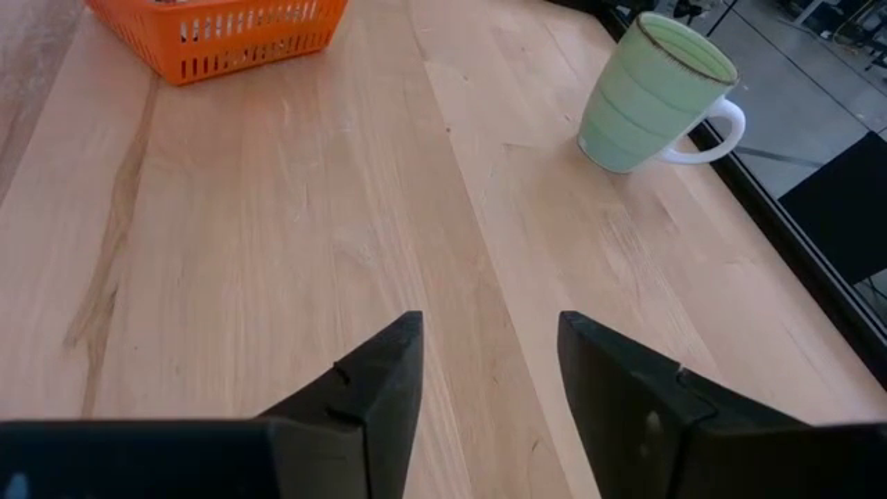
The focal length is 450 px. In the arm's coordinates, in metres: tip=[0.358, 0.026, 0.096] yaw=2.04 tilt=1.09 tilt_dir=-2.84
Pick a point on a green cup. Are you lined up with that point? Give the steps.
Green cup: pixel (667, 81)
Where the gripper would land if it went straight down: (391, 455)
Gap right in the image ≈ 0.153 m
Gap up in the image ≈ 0.235 m
Image right, in the arm's axes = (cos(yaw), sin(yaw)) = (cos(2.04), sin(2.04)) = (-0.452, 0.892)
Image up, in the arm's axes = (-sin(yaw), cos(yaw)) = (-0.892, -0.452)
Move = gap right × image right + gap up × image up = 0.153 × (-0.452, 0.892) + 0.235 × (-0.892, -0.452) = (-0.279, 0.030) m
New position = tip + move = (0.358, 0.026) + (-0.279, 0.030) = (0.079, 0.056) m
Distance to move = √((-0.279)² + 0.030²) = 0.281 m
Lined up (within 0.02 m)? 0.281 ≥ 0.02, so no
